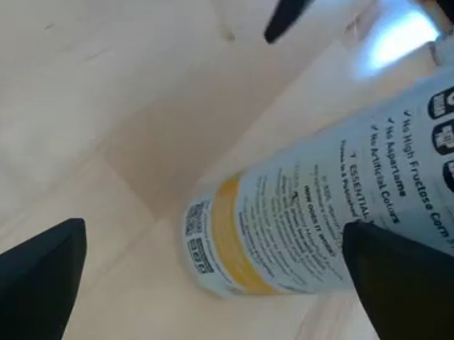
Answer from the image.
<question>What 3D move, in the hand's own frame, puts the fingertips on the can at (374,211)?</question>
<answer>Right by 4.3 centimetres, up by 0.6 centimetres and forward by 0.2 centimetres.</answer>
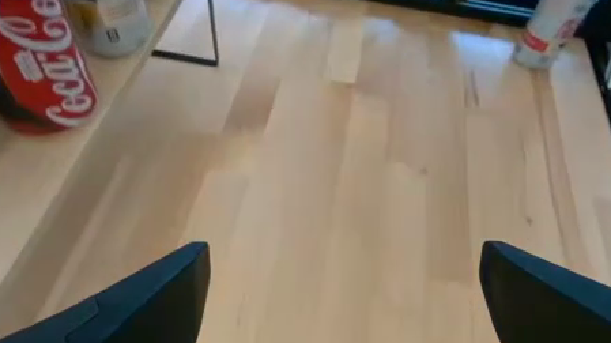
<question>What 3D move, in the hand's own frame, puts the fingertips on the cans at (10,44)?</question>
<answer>Left by 16.7 centimetres, up by 4.5 centimetres and forward by 15.1 centimetres.</answer>
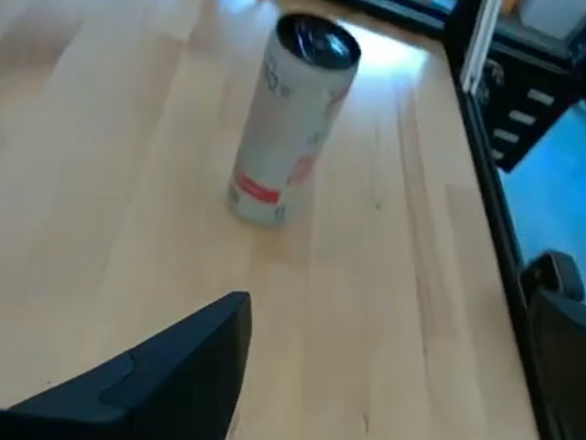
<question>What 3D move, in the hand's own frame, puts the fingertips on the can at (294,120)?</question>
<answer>Left by 4.0 centimetres, up by 1.5 centimetres and forward by 21.1 centimetres.</answer>
